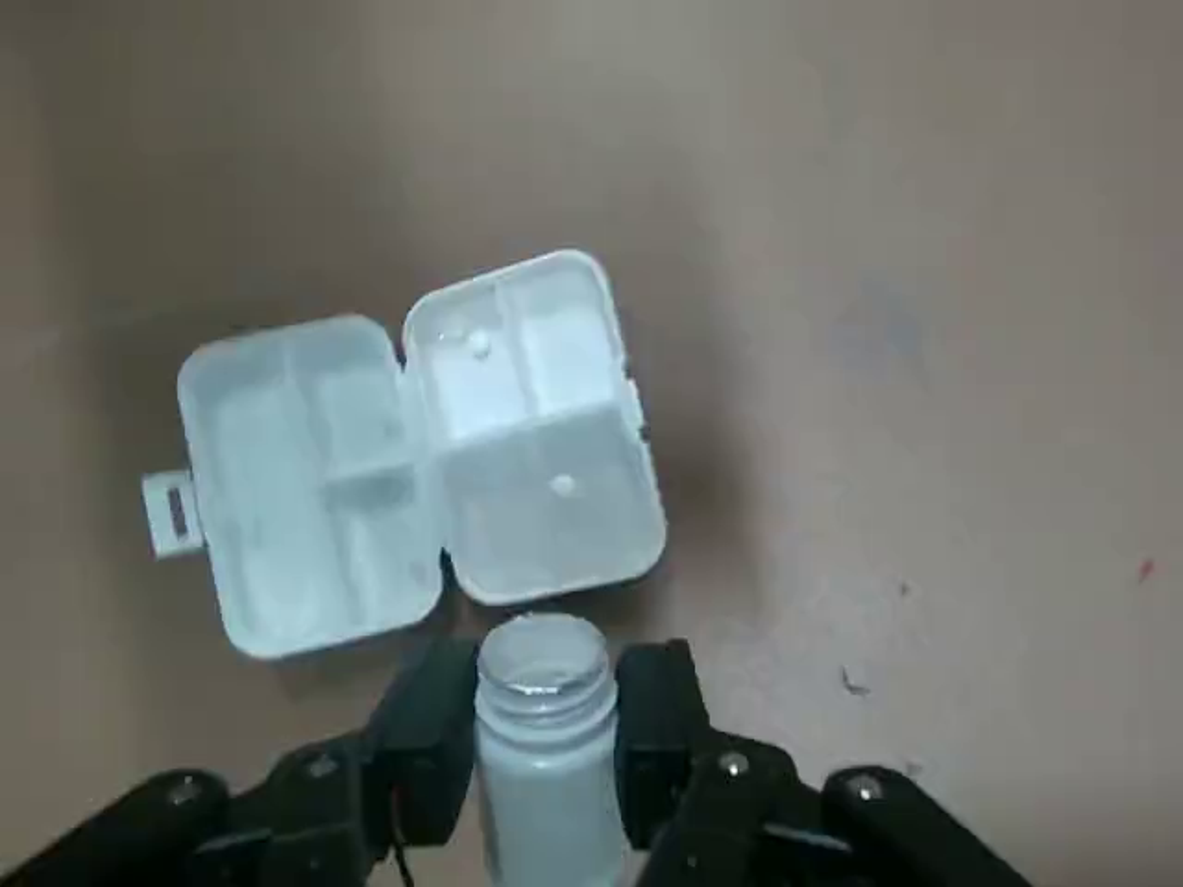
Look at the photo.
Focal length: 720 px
The physical width of the medicine box comes out to 4.1 inches.
In the real scene, the uncapped medicine bottle at (540, 741) and the medicine box at (538, 464) are separated by 5.0 inches, point to point.
For the medicine box versus the uncapped medicine bottle, closer to the camera is the uncapped medicine bottle.
